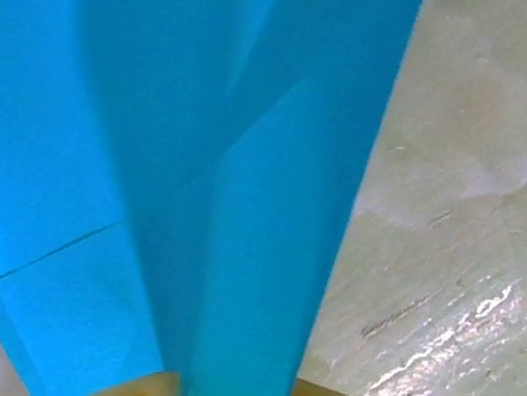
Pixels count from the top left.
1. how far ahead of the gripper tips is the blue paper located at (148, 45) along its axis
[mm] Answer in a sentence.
The gripper's remaining advance to be level with the blue paper located at (148, 45) is 35 millimeters.
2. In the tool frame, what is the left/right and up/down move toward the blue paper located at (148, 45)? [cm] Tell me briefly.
Shift 1.3 centimeters to the left and 4.6 centimeters up.
